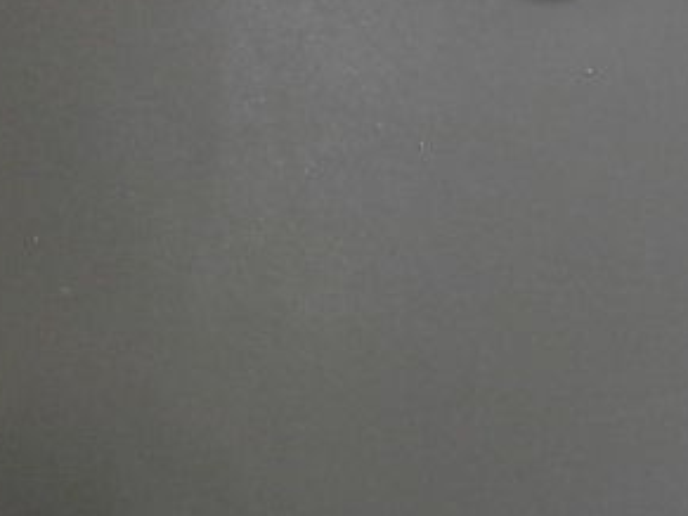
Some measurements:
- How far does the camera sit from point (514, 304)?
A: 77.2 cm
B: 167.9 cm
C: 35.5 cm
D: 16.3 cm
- C
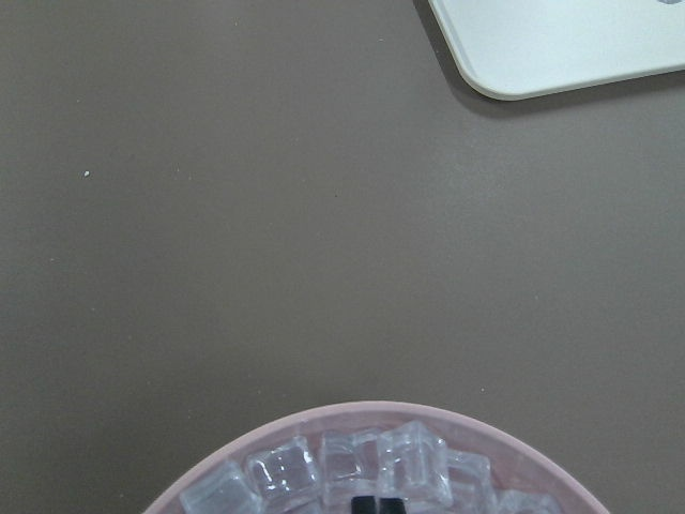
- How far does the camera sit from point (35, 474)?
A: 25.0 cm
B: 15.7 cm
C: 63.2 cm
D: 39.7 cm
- A
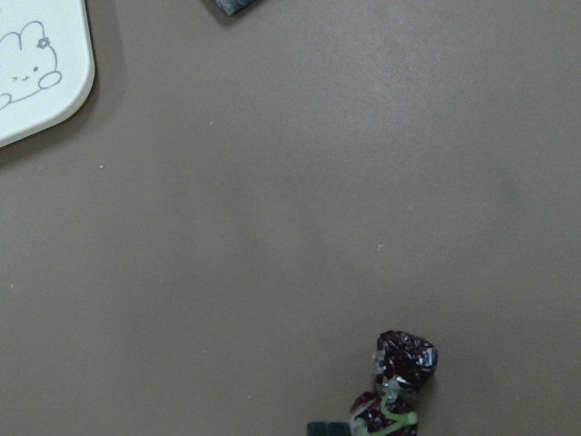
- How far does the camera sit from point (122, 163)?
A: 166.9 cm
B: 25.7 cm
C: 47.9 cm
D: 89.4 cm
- B
